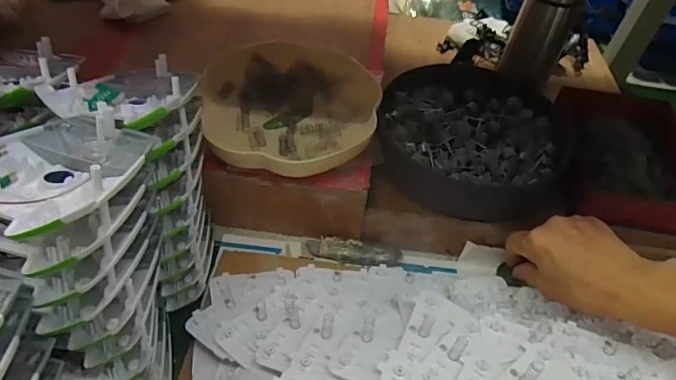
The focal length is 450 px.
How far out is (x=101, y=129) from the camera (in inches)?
11.81

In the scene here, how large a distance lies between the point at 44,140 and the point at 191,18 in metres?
0.409

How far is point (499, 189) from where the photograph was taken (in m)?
0.463

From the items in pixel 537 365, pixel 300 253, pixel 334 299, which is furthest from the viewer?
pixel 300 253

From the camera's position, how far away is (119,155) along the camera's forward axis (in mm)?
295

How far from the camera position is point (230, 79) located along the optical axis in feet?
1.720

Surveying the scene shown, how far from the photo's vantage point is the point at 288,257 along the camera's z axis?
19.46 inches

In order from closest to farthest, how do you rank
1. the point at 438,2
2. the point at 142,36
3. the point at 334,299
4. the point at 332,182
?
the point at 334,299, the point at 332,182, the point at 142,36, the point at 438,2

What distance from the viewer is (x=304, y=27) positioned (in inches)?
25.63

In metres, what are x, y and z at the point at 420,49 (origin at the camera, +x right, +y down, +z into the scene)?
(0.126, -0.215, 0.691)

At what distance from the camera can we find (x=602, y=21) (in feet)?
2.794

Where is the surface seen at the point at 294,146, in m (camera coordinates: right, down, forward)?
(-0.046, -0.046, 0.471)

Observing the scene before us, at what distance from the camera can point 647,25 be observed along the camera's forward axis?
2.359ft

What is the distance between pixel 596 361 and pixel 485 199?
17.5 centimetres

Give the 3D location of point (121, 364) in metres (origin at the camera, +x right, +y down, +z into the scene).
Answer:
(-0.158, 0.127, 0.328)

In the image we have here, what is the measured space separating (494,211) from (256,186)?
9.70 inches

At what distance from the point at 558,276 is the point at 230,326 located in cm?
28.8

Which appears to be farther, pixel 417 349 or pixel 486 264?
pixel 486 264

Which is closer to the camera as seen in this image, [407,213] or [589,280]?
[589,280]

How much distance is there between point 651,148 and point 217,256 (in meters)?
0.505

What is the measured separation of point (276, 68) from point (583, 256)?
38.0 centimetres

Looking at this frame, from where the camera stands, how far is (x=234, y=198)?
0.482 m

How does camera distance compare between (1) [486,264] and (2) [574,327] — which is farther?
(1) [486,264]
